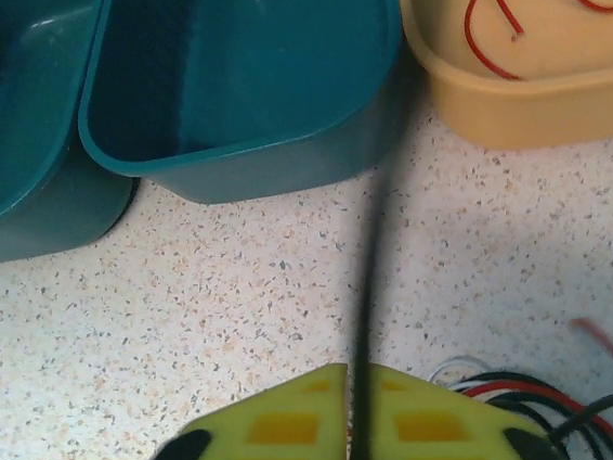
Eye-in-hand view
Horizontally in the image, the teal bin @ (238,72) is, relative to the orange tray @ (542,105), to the left.
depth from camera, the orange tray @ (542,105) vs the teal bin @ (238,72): closer
